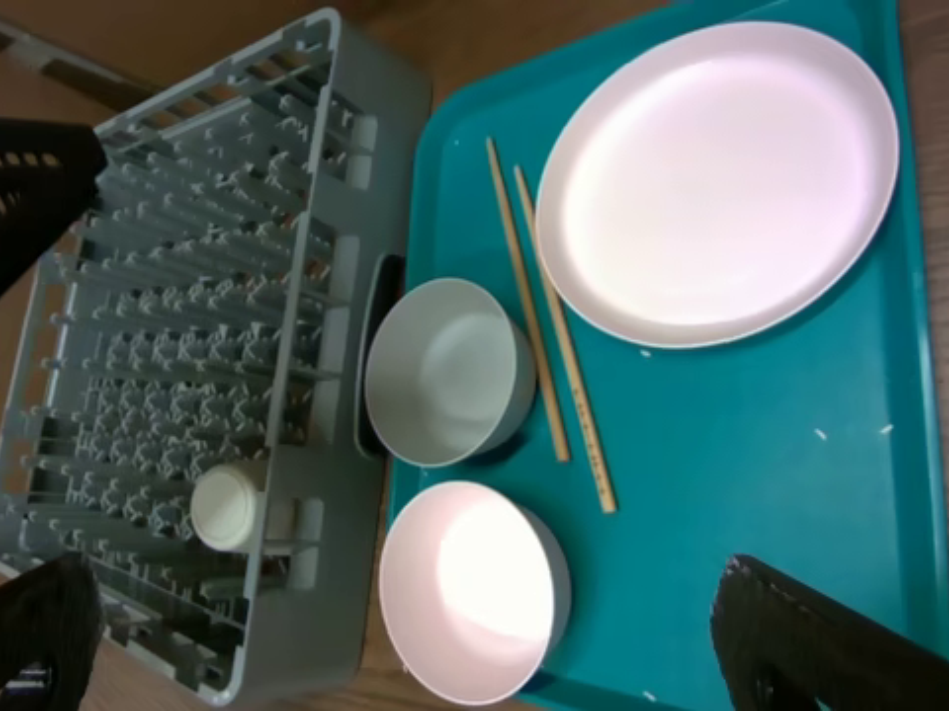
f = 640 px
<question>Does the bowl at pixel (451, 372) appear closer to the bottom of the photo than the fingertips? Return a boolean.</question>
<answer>False</answer>
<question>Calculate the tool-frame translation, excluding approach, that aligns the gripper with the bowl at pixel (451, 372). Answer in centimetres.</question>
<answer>3.2cm right and 13.0cm down</answer>
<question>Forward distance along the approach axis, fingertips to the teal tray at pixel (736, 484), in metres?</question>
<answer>~0.198m</answer>
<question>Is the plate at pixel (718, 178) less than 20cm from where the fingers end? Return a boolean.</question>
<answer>False</answer>
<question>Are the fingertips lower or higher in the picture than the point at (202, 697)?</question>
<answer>Higher</answer>
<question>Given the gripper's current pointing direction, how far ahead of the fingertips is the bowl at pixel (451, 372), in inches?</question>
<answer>~13.2in</answer>
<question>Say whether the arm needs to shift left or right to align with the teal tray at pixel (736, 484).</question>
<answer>Right</answer>
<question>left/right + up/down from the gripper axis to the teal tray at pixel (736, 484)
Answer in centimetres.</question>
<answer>16.9cm right and 12.6cm down</answer>
